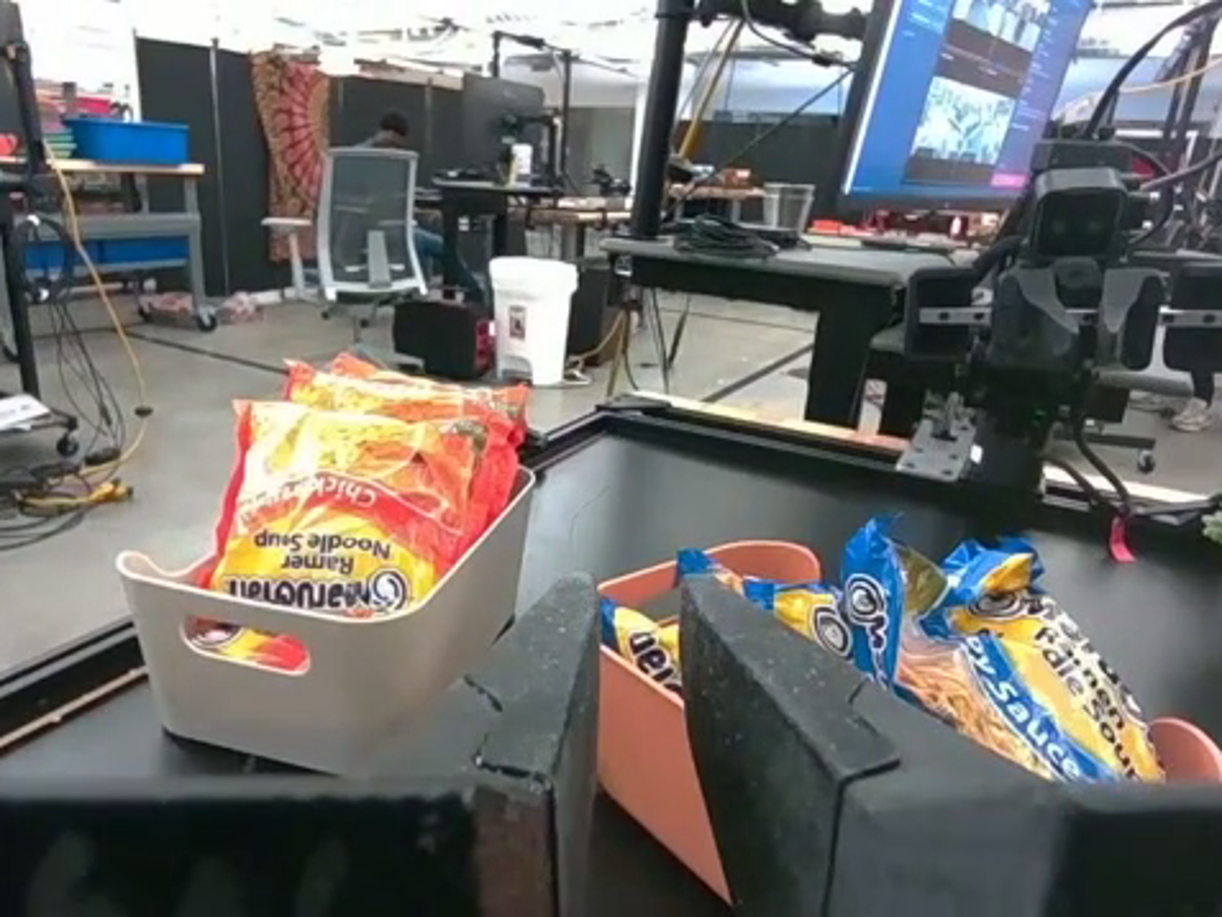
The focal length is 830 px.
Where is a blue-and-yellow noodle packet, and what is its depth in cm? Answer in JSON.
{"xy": [641, 639], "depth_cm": 31.7}
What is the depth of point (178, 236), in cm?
495.7
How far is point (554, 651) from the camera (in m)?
0.080
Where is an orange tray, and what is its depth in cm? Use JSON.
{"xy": [646, 762], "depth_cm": 30.6}
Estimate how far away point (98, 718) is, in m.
0.381
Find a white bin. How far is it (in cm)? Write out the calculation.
Location: (534, 280)
Endpoints: (494, 317), (568, 325)
Span in pixels = sqrt((568 - 494)^2 + (325 - 317)^2) = 74 px
Real span ≈ 39.4 cm
Distance = focal length * real span / span in pixels = 830 * 39.4 / 74 = 441.9 cm
